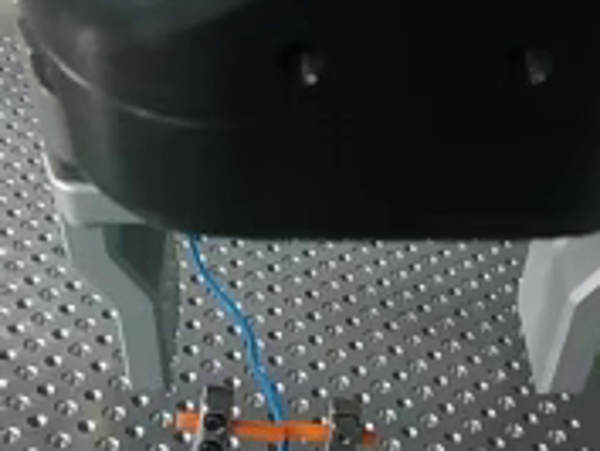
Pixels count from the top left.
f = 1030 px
Operator: How much distance separates the camera from the surface at x=32, y=239? No need to be exact.
Robot: approx. 533 millimeters
Operator: Checking: how far is the surface at x=35, y=161 from my camera right now? No need to be exact.
Robot: approx. 606 millimeters
Operator: Calculate the distance from the surface at x=377, y=249 to the surface at x=262, y=127. No need to be exact.
Robot: approx. 505 millimeters
Operator: Give the depth of the surface at x=581, y=445 relative to the camera. No need to be exact.
Robot: approx. 464 millimeters
